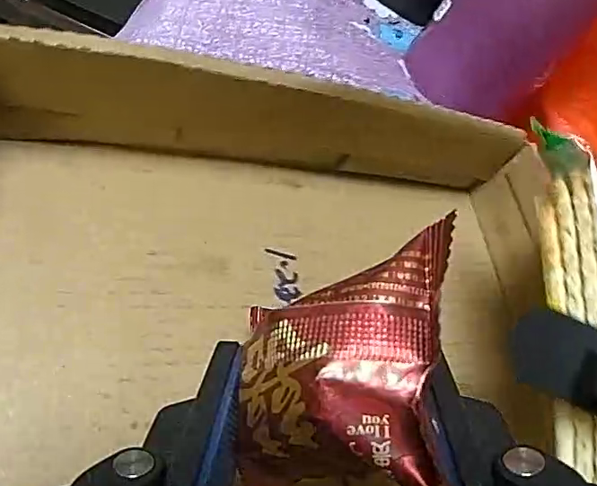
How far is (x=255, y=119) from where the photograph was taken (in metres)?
0.163

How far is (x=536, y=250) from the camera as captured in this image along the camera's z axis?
18.9cm

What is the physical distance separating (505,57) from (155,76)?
15.5 cm

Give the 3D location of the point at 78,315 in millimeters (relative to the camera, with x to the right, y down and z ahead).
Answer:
(-57, 19, 134)

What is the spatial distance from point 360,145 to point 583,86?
14.1cm

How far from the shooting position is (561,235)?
0.421 feet

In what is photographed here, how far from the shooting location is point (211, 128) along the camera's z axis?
163 mm

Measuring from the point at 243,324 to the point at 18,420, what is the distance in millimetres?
67

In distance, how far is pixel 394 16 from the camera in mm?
275

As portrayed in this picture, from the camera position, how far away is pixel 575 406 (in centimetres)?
10.9

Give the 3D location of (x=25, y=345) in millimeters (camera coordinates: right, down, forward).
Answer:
(-68, 26, 124)

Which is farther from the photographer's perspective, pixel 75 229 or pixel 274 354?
pixel 75 229

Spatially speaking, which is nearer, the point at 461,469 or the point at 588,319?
the point at 461,469

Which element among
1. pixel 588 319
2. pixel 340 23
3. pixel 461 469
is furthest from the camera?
pixel 340 23

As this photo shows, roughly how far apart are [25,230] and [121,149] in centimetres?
4.0

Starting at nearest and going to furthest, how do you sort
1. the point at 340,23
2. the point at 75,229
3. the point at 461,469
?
1. the point at 461,469
2. the point at 75,229
3. the point at 340,23

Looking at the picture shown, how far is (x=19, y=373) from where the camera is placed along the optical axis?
0.120 m

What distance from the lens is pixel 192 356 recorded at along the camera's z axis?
0.142m

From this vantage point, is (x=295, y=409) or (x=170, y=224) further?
(x=170, y=224)

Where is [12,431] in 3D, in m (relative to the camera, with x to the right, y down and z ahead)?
(-0.068, 0.045, 0.114)

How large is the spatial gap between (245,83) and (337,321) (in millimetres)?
76

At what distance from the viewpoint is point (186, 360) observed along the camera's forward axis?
141 millimetres

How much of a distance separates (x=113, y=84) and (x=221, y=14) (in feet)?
0.309
